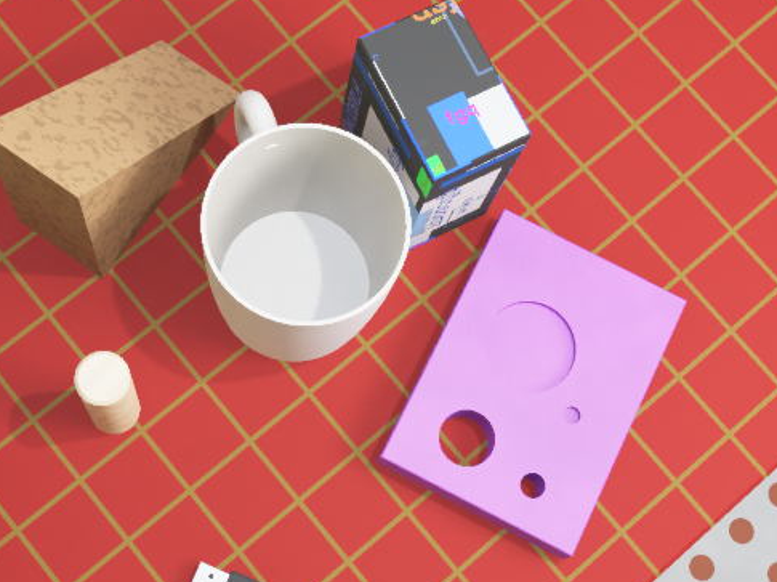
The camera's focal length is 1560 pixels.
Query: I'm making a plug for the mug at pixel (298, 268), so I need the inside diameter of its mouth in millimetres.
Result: 69 millimeters
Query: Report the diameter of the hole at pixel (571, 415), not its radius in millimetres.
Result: 7 millimeters
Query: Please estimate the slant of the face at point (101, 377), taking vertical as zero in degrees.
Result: 90 degrees
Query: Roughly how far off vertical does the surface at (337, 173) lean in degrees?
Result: 3 degrees
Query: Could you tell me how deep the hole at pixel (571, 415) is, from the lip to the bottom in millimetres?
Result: 3 millimeters
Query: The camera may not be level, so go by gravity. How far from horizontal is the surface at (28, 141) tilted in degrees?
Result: 50 degrees
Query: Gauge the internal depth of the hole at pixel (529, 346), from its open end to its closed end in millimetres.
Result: 4 millimeters
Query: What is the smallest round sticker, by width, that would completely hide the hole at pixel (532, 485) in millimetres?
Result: 10 millimeters
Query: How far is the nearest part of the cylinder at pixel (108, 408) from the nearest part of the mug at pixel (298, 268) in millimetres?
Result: 40 millimeters
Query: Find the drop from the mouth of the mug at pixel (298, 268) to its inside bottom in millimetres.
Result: 89 millimeters
